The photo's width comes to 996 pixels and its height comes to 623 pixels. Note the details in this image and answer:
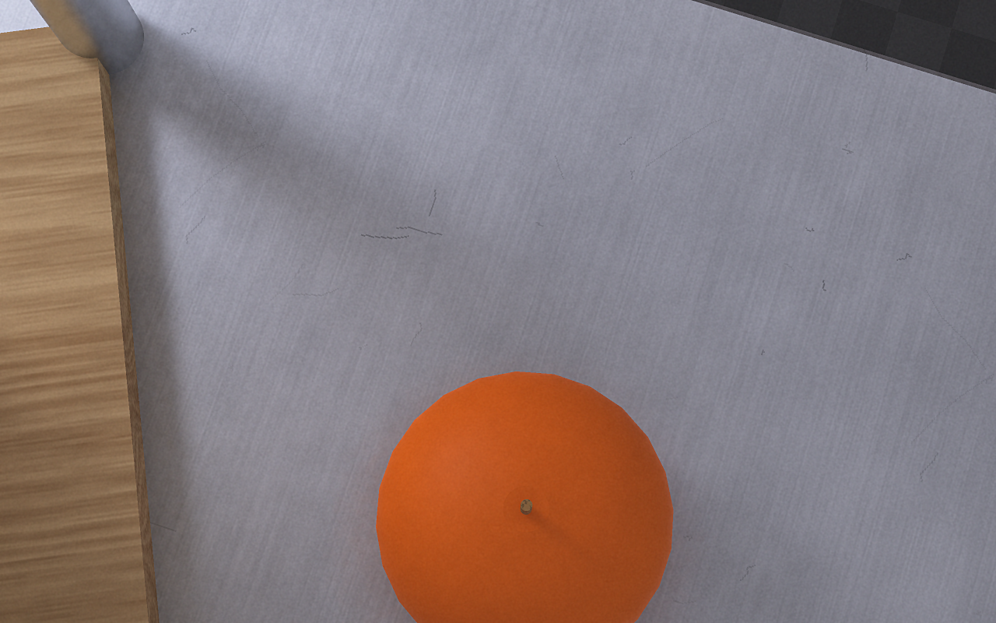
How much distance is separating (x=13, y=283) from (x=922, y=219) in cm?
23.7

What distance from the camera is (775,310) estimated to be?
0.43m

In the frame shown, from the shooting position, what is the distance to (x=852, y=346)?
0.43 m

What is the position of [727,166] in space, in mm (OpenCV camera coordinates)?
(61, -39, 442)

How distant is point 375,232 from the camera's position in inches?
17.28

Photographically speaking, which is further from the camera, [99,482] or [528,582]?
[99,482]

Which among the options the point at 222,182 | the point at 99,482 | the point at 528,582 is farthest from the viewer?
the point at 222,182

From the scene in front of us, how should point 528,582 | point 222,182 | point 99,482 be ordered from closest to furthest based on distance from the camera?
point 528,582
point 99,482
point 222,182

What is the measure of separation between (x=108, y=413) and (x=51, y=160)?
0.225 ft

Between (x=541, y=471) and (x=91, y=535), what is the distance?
0.12 meters

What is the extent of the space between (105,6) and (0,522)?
0.13m

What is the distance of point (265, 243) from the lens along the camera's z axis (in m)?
0.44

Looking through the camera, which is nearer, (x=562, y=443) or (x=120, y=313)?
(x=562, y=443)

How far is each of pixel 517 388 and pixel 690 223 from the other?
3.43 inches

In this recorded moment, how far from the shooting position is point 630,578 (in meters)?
0.37

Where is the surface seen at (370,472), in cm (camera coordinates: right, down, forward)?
(-3.3, 4.1, 42.6)

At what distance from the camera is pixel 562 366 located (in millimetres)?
432

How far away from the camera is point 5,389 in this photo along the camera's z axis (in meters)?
0.42

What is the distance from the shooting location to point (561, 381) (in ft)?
1.26

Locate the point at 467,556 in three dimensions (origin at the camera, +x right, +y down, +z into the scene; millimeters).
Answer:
(-7, 53, 361)

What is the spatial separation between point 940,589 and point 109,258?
22.8 centimetres

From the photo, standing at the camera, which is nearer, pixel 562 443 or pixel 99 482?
pixel 562 443

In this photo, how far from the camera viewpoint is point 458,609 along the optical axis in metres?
0.37
